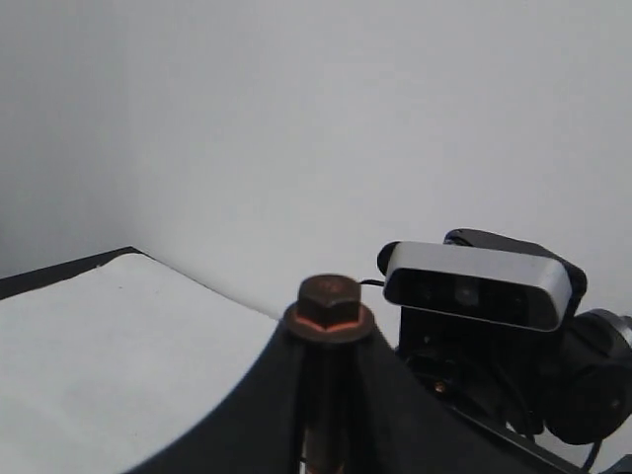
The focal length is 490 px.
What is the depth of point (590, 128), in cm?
51.7
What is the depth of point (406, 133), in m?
0.587
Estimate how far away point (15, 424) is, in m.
0.413
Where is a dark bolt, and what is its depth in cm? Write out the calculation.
Pixel: (328, 301)
Endpoints: (299, 299), (360, 303)
Span in the image = sqrt((360 - 299)^2 + (303 - 299)^2) = 61 px
True span: about 1.3 cm
Depth = focal length * true span / span in the image = 490 * 1.3 / 61 = 10.4 cm
